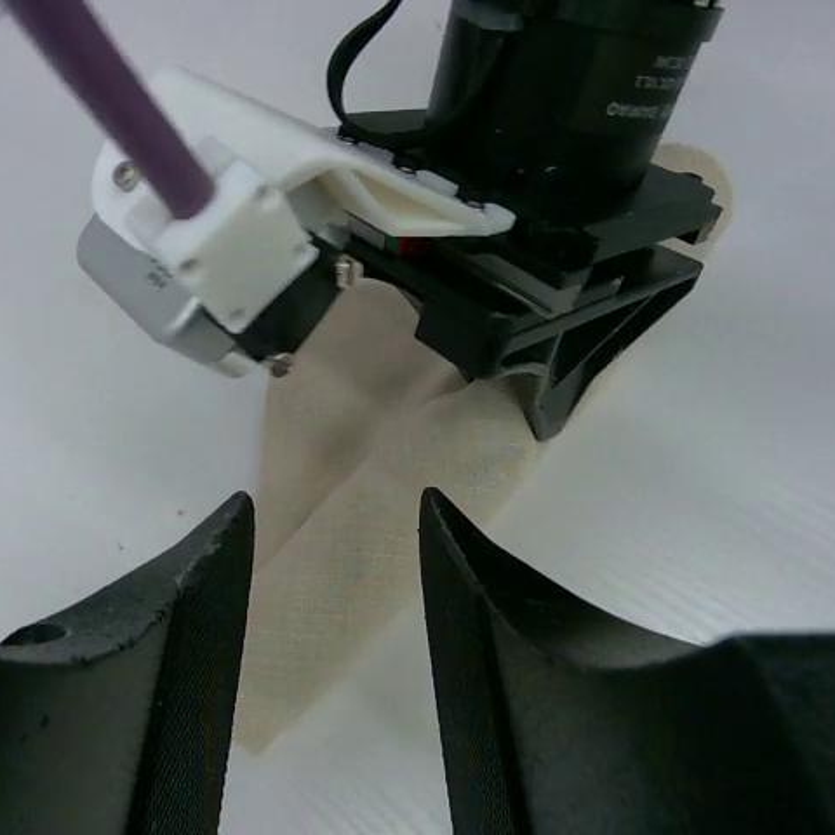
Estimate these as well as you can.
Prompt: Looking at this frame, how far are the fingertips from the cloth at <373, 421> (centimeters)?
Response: 13.4 centimeters

